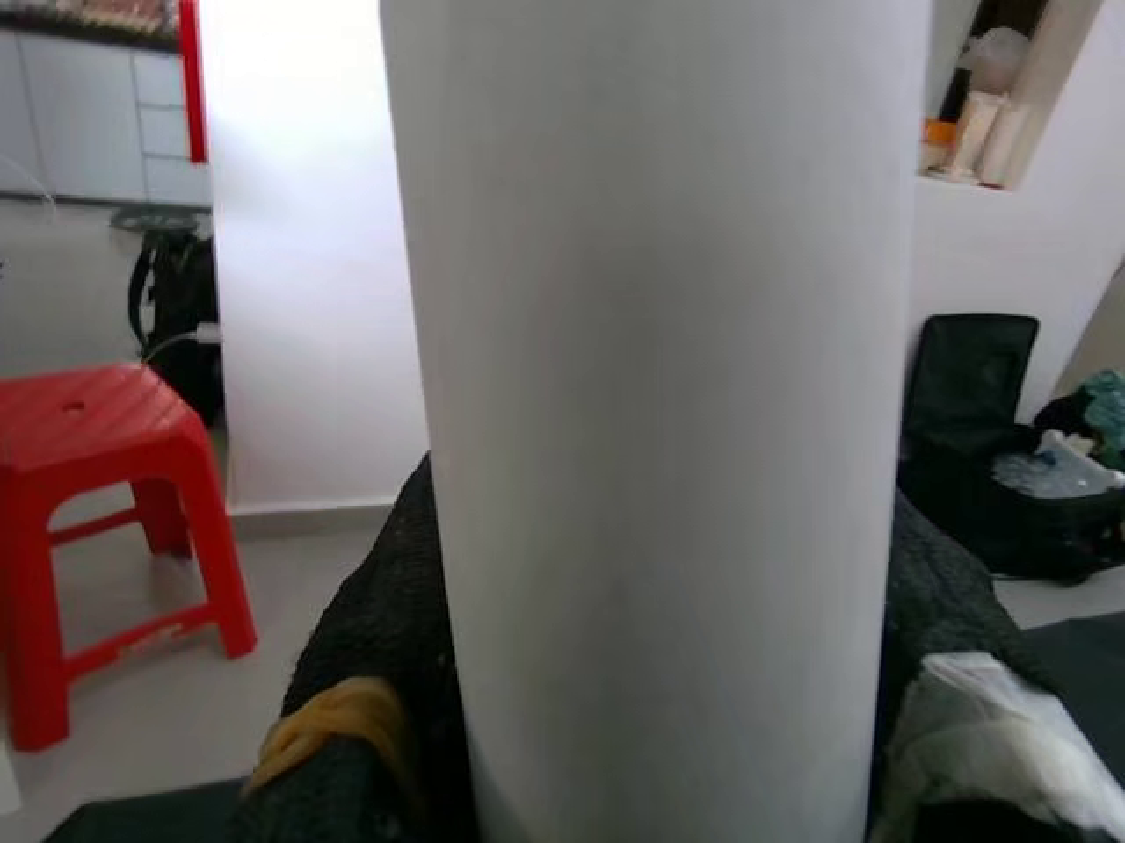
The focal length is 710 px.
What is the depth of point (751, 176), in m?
0.05
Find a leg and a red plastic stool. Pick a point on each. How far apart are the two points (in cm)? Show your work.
Leg: at (660, 422), depth ≈ 5.6 cm
Red plastic stool: at (106, 420), depth ≈ 87.4 cm
Gap across the image ≈ 57.3 cm
Depth gap = 87.4 - 5.6 = 81.8 cm
Distance = √(gap across the image² + depth gap²) = √(57.3² + 81.8²) = 99.9 cm
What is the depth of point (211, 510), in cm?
92.8
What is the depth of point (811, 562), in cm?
5.7
